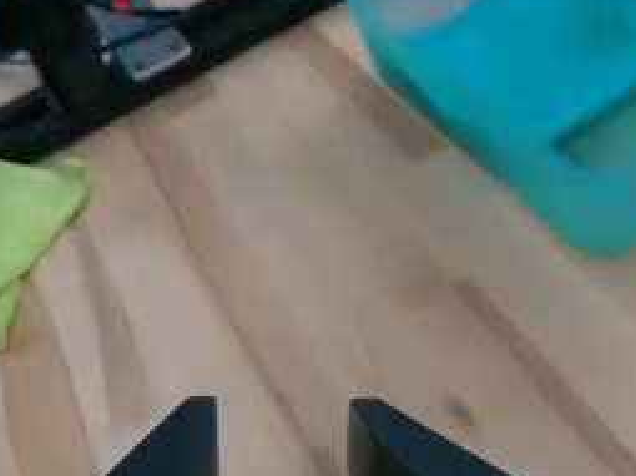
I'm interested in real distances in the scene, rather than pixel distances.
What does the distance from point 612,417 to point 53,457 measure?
27.9 centimetres

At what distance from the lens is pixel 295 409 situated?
1.330 ft

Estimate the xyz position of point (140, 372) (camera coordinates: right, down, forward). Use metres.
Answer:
(-0.100, 0.076, 0.447)

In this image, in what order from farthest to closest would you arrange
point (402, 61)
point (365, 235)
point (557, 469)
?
1. point (402, 61)
2. point (365, 235)
3. point (557, 469)

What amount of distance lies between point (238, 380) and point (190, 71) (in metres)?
0.301

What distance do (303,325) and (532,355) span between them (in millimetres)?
119

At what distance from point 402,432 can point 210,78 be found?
0.574 meters

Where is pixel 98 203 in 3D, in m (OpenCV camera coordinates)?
(-0.156, -0.025, 0.565)

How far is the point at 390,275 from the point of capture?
1.488 feet

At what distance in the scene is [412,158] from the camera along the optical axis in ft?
1.688

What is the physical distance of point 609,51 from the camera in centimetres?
51.3

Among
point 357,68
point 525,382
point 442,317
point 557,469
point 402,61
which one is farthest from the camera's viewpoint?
point 357,68

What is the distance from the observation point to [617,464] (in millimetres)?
350

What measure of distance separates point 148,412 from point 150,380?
0.021 m

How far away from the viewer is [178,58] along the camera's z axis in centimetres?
63.0

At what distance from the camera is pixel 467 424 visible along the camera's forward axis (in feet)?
1.243

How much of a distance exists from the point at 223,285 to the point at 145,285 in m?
0.053

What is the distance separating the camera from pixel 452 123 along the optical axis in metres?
0.496

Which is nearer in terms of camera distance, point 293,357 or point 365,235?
point 293,357

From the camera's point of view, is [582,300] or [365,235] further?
[365,235]

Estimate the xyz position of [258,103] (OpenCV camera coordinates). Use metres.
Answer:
(-0.045, -0.097, 0.598)

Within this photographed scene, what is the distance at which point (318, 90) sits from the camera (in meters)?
0.591

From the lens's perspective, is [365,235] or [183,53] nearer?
[365,235]
